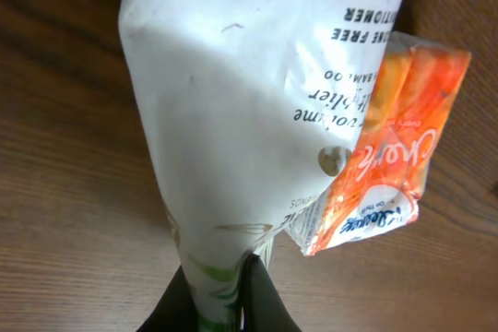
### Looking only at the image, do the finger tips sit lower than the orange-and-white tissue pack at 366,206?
Yes.

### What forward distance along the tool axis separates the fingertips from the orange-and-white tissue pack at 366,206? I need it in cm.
Looks like 2.8 centimeters.

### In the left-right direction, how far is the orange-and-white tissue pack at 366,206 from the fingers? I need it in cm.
Looks like 5.9 centimeters right.

